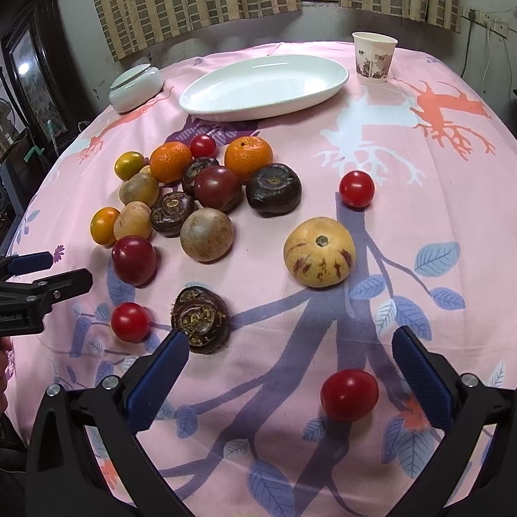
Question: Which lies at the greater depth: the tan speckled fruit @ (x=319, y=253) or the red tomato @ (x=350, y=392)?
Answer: tan speckled fruit

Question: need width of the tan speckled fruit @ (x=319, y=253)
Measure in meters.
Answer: 0.044

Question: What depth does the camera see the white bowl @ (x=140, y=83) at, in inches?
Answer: 13.8

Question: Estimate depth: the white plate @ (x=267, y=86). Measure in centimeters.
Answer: 32.0

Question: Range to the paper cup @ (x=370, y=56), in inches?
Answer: 10.4

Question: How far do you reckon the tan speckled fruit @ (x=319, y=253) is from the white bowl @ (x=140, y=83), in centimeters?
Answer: 55.7

